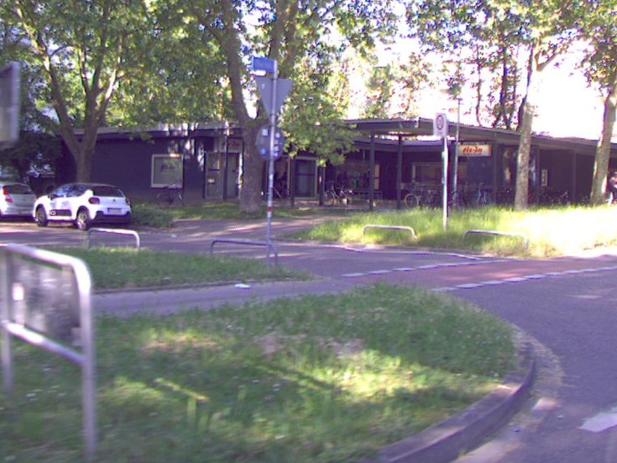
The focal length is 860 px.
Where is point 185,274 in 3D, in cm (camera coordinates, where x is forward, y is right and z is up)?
(1252, -182, -61)

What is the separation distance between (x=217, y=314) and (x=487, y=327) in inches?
106

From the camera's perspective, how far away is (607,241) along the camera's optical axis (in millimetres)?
22091

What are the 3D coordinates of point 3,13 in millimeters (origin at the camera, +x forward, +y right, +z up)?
(39084, -14482, 9941)

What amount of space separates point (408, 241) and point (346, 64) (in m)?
47.1

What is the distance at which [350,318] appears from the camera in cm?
812

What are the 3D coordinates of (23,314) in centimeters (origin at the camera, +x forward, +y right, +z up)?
(908, -309, -87)

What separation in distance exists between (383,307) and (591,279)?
6082mm

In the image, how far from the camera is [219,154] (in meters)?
42.9

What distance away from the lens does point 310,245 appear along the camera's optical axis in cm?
2075

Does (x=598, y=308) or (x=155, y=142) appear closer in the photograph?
(x=598, y=308)

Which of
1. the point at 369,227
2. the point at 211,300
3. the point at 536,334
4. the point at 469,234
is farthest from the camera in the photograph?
the point at 369,227

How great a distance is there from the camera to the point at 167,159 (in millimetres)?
44542

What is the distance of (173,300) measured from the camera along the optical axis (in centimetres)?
1037

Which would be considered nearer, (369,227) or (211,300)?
(211,300)

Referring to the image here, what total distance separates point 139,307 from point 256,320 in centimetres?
213

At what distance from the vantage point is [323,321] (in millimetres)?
8331

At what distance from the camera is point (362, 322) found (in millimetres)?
8364

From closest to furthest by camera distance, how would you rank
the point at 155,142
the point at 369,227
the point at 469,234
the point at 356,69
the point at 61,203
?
the point at 469,234, the point at 369,227, the point at 61,203, the point at 155,142, the point at 356,69

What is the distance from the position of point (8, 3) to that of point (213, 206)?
55.3 feet

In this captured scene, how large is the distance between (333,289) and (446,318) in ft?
10.4

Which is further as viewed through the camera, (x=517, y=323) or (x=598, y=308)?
(x=598, y=308)

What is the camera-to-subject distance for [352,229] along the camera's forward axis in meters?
23.8
